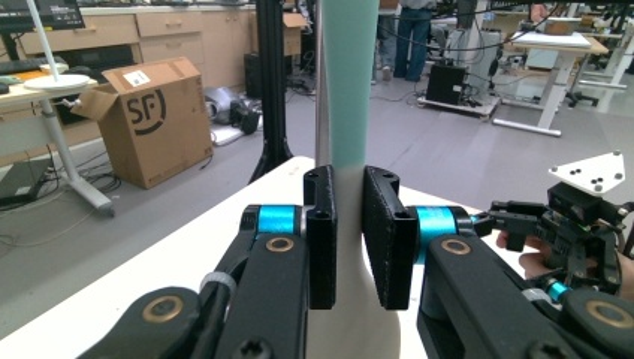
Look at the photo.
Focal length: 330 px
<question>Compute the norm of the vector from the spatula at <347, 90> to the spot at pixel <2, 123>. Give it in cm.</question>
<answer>197.7 centimeters.</answer>
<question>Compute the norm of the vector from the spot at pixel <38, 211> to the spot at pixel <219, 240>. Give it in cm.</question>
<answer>164.1 centimeters.</answer>
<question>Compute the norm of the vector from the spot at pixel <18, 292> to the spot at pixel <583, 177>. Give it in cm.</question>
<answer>166.1 centimeters.</answer>
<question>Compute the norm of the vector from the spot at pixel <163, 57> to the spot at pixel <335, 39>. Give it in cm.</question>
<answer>294.2 centimeters.</answer>
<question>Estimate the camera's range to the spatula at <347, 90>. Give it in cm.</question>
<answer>9.1 centimeters.</answer>
